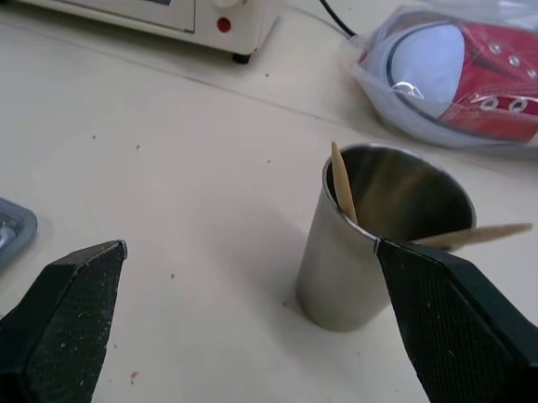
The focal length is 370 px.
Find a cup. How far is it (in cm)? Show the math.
Position in the image: (386, 188)
Endpoints: (297, 287), (431, 165)
Size in the image = sqrt((431 - 297)**2 + (287 - 165)**2) = 181 px
Actual size ~ 9.2 cm
Distance = focal length * actual size / size in the image = 370 * 9.2 / 181 = 18.8 cm
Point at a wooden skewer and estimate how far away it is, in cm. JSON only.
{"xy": [340, 175], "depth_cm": 15.5}
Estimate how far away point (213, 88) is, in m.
0.36
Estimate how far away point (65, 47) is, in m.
0.38
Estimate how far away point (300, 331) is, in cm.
20.1
